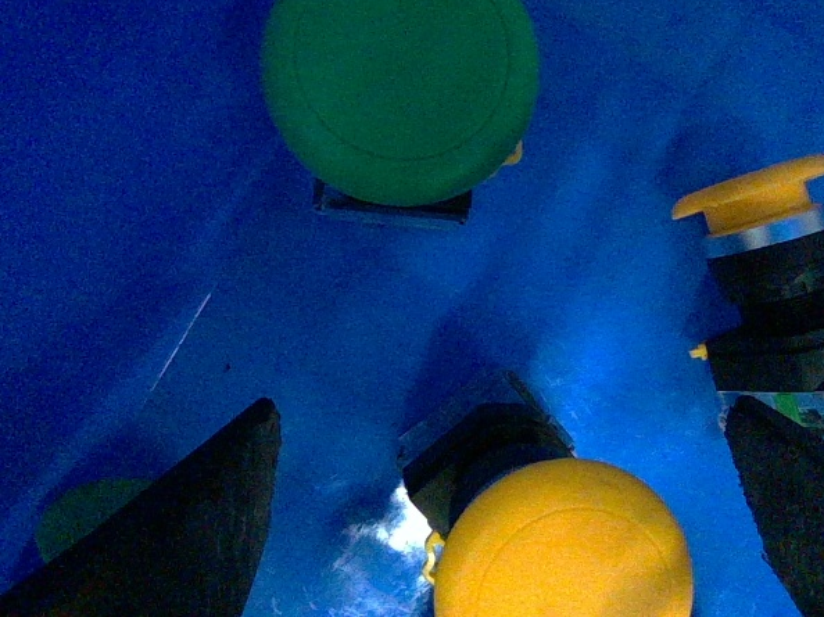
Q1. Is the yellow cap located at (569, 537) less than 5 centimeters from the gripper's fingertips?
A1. Yes

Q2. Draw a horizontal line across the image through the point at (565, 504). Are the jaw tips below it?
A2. No

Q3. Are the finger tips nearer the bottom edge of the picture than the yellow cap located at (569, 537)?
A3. No

